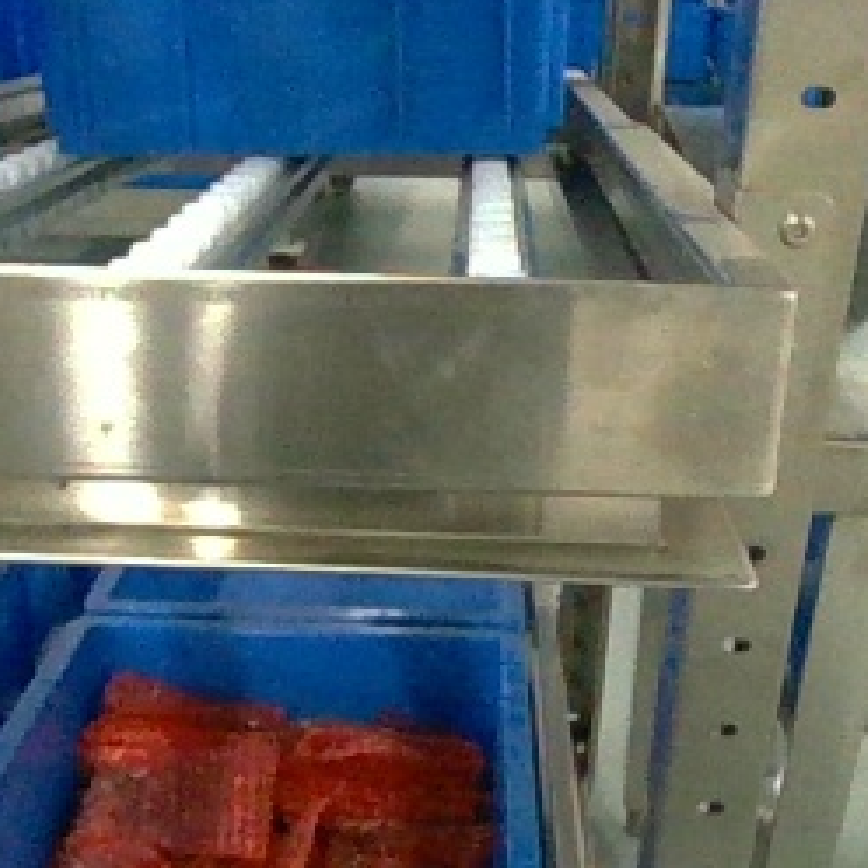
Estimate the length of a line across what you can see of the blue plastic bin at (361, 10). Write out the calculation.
Actual span ≈ 31.2 cm
Endpoints: (48, 20), (566, 4)
Span in pixels = √((566 − 48)² + (20 − 4)²) = 518 px
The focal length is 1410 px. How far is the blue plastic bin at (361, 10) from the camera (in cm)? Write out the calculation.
Distance from the camera = focal length × actual span ÷ span in pixels = 1410 × 31.2 ÷ 518 = 84.9 cm
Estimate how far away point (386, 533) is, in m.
0.468
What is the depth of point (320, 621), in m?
1.102
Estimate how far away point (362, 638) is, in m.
1.075
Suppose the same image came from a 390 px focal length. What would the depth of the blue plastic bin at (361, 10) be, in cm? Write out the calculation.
Distance from the camera = focal length × actual span ÷ span in pixels = 390 × 31.2 ÷ 518 = 23.5 cm
